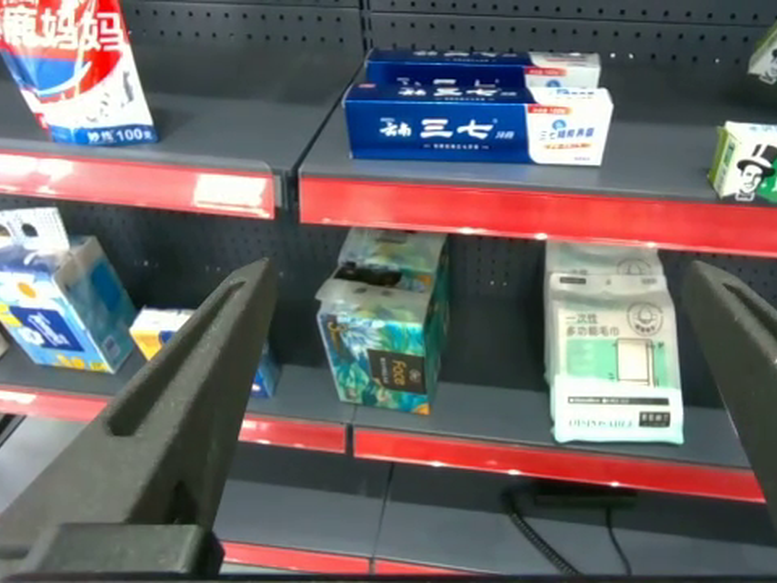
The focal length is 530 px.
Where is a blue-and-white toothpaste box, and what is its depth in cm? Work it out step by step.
Position in the image: (405, 67)
Edges: (366, 67), (599, 71)
Size in the image = √((599 − 366)² + (71 − 67)²) = 233 px
Real size ≈ 22.7 cm
Depth = focal length × real size ÷ size in the image = 530 × 22.7 ÷ 233 = 51.6 cm
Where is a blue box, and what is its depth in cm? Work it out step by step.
Position in the image: (52, 293)
Edges: (25, 248), (94, 370)
Size in the image = √((94 − 25)² + (370 − 248)²) = 140 px
Real size ≈ 19.4 cm
Depth = focal length × real size ÷ size in the image = 530 × 19.4 ÷ 140 = 73.4 cm
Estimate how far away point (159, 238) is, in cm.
92.7
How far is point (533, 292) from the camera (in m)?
0.917
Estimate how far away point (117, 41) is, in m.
0.447
